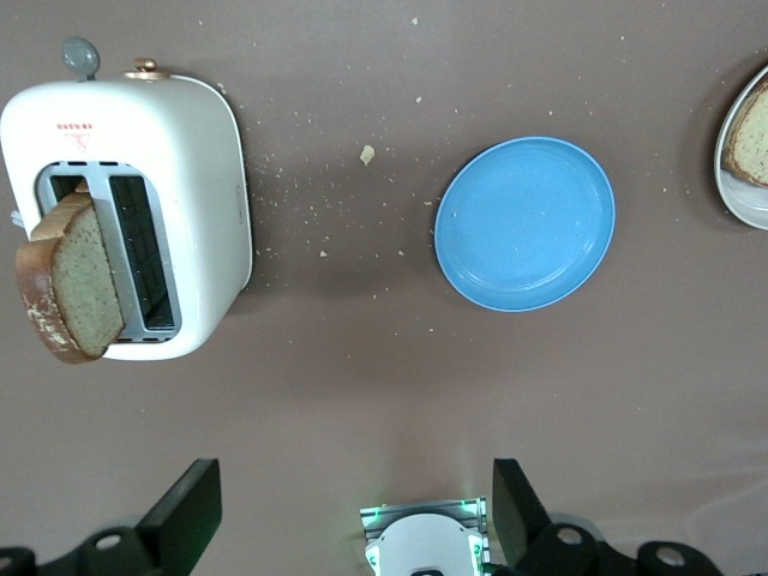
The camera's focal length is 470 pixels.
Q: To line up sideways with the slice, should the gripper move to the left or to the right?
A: left
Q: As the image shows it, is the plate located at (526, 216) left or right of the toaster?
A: right
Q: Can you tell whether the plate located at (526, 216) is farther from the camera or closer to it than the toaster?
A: farther
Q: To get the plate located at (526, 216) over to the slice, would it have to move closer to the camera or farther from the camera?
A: closer
